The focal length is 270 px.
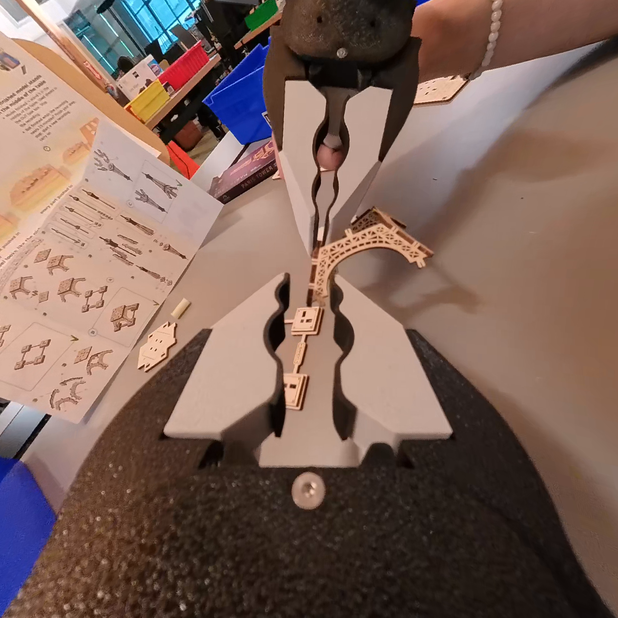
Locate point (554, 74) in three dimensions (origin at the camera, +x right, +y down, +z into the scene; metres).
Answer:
(0.226, -0.216, 0.243)

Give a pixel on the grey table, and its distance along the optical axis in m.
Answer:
(512, 262), 0.174 m

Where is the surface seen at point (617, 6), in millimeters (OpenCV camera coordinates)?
(234, -229, 199)

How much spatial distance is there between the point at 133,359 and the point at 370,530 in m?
0.37

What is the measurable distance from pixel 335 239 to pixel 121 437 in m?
0.14

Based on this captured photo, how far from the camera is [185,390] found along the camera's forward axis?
0.07 m

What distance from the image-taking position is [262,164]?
427 mm

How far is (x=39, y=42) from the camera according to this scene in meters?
4.95

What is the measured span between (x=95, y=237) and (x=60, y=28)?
7.91m

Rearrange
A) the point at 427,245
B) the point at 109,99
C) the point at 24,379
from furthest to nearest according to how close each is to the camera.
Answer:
the point at 109,99 > the point at 24,379 > the point at 427,245

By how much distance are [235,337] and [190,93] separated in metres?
2.47

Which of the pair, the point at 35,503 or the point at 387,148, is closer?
the point at 387,148

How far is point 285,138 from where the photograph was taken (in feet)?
0.52

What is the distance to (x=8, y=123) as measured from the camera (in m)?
0.34

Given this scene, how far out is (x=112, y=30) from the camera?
15.704ft

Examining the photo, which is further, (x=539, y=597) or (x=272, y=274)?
(x=272, y=274)

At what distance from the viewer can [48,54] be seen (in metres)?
0.37

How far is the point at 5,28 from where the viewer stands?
15.666 feet
